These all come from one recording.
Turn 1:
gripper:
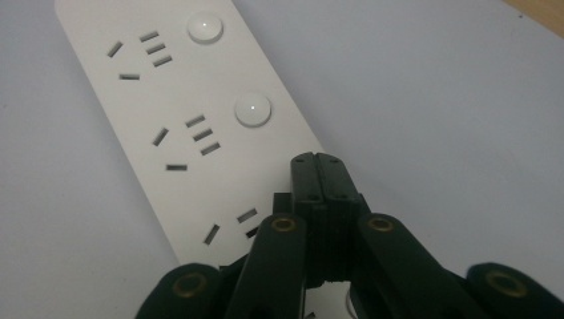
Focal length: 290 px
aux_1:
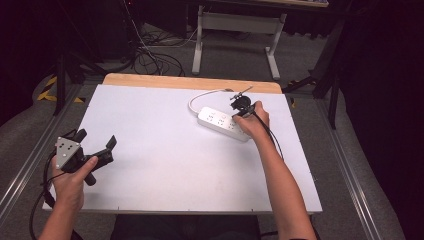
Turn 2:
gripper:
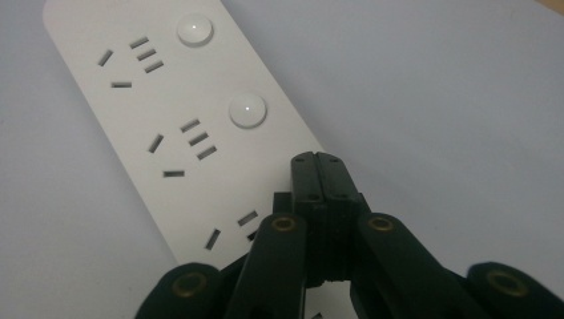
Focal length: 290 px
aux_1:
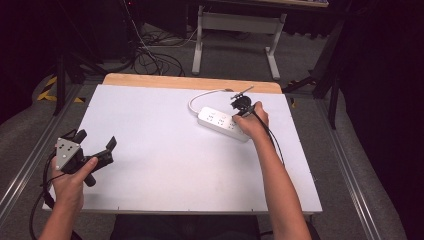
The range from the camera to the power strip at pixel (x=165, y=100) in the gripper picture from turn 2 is 113 mm.
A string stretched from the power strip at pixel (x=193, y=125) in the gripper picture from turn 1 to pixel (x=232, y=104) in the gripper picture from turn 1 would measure 17 mm.
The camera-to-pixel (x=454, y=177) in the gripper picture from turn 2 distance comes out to 148 mm.
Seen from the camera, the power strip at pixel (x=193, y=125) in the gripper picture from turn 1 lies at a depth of 113 mm.
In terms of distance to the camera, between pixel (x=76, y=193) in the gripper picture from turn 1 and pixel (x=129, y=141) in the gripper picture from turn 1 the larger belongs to pixel (x=76, y=193) in the gripper picture from turn 1.
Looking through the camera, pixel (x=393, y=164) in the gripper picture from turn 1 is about 151 mm away.
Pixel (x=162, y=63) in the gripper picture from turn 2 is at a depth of 117 mm.
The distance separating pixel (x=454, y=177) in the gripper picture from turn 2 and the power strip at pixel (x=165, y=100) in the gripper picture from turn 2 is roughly 142 mm.
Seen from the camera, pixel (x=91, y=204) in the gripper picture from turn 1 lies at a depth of 130 mm.
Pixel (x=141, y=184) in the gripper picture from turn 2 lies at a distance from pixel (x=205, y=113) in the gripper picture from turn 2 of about 35 mm.
